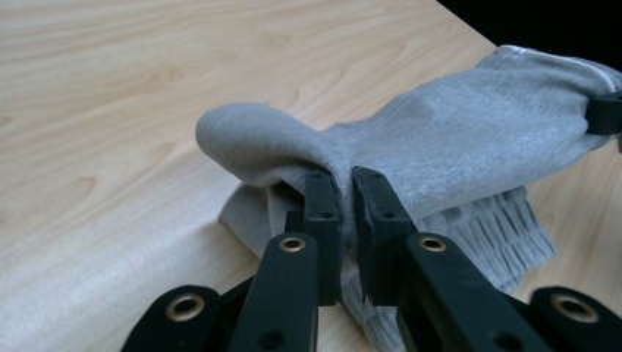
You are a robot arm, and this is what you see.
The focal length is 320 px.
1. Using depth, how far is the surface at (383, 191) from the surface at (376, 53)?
30.0 centimeters
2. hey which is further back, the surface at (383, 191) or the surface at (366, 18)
the surface at (366, 18)
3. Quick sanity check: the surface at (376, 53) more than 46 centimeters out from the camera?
no
